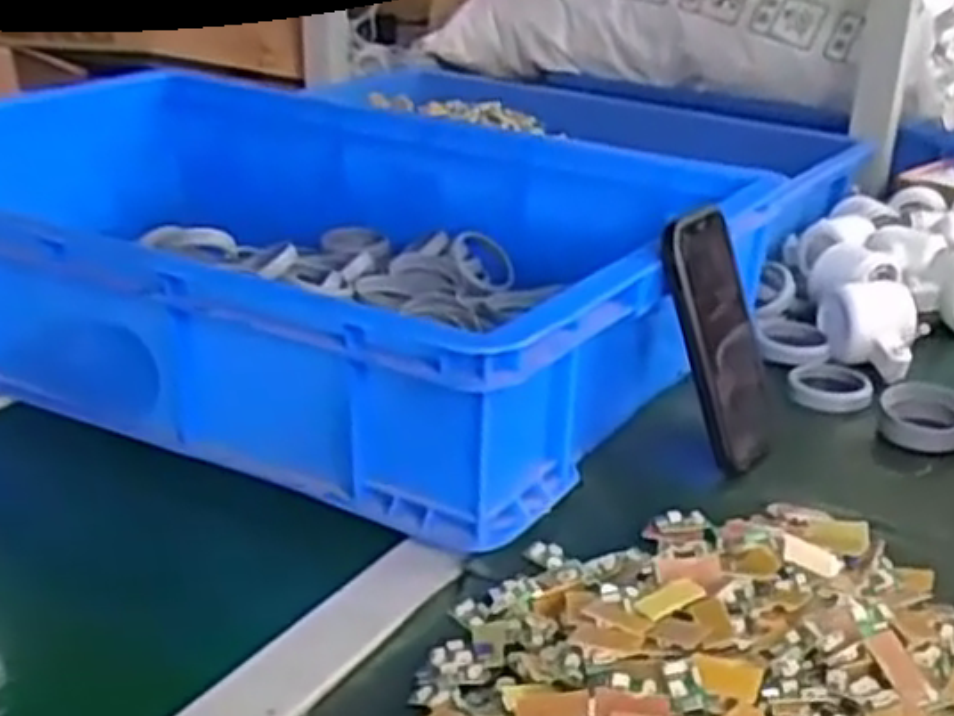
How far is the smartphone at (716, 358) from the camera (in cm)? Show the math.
Edge pixels: (687, 213), (753, 468)
Actual size across the line of sight: about 15.5 cm
Apparent size = sqrt((753 - 687)^2 + (468 - 213)^2) = 263 px
Focal length: about 1190 px
Depth = focal length * actual size / apparent size = 1190 * 15.5 / 263 = 70.1 cm
